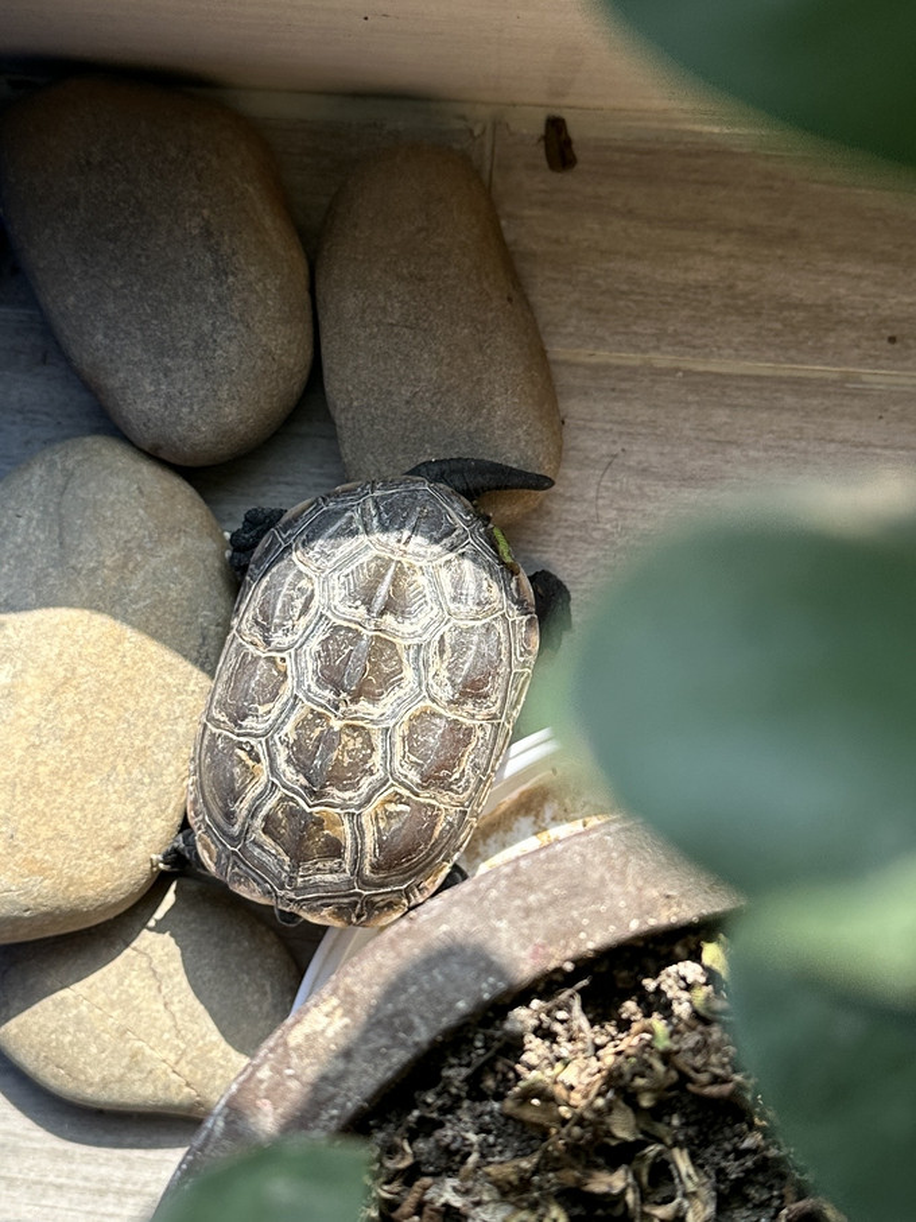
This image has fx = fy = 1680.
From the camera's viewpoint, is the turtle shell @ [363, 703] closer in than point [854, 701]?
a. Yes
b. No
b.
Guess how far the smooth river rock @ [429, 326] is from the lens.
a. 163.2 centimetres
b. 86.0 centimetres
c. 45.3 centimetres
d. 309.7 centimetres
c.
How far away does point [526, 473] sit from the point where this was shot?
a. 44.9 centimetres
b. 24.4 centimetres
a.
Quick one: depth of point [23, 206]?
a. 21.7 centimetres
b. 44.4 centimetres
b.
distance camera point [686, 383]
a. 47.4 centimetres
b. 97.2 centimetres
a.
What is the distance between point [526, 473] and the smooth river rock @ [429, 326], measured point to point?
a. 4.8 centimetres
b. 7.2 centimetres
a.
